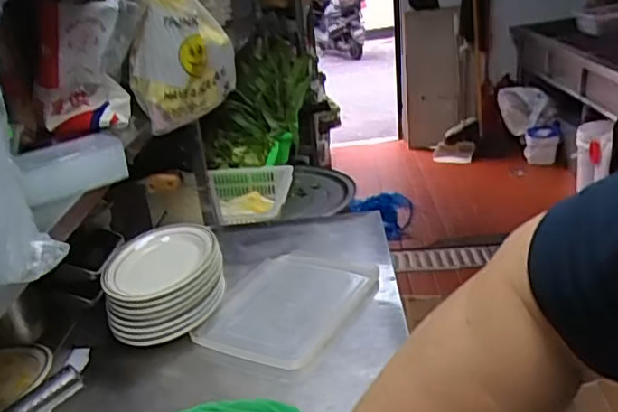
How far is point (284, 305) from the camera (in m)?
1.040
